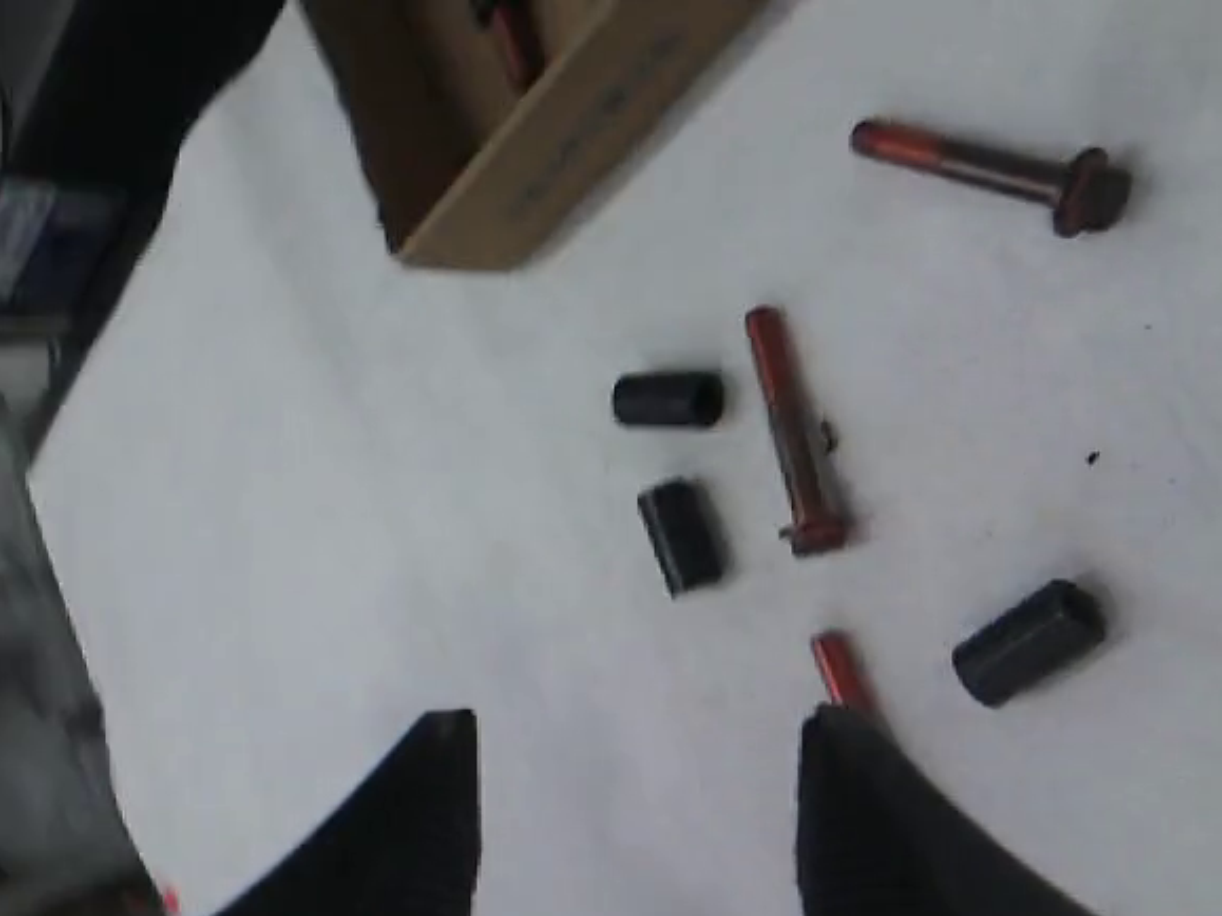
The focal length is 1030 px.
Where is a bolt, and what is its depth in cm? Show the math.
Location: (819, 528)
Edge pixels: (748, 316), (821, 551)
Size in the image = sqrt((821 - 748)**2 + (551 - 316)**2) = 246 px
Physical size ~ 7.5 cm
Distance from the camera = focal length * physical size / size in the image = 1030 * 7.5 / 246 = 31.4 cm
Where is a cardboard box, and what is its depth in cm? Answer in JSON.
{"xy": [478, 169], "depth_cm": 30.8}
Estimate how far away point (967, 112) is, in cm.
27.2
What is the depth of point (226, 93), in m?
0.513
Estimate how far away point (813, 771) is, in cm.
10.4
